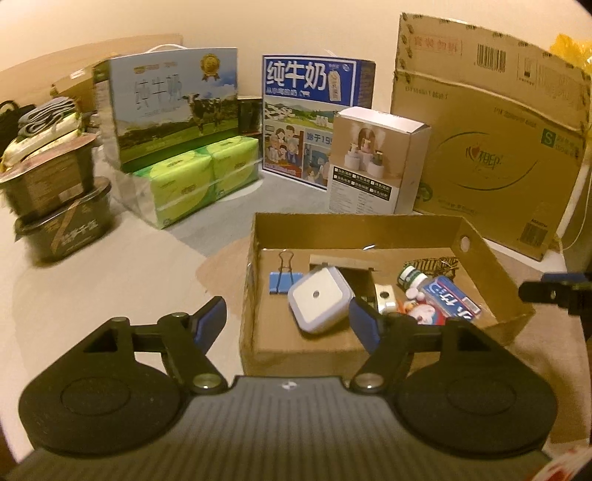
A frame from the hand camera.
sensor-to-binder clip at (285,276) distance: 33 centimetres
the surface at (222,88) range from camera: 49 centimetres
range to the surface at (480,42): 30 centimetres
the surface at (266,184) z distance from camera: 59 centimetres
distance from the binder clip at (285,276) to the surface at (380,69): 91 centimetres
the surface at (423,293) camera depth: 30 centimetres
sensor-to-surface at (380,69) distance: 85 centimetres
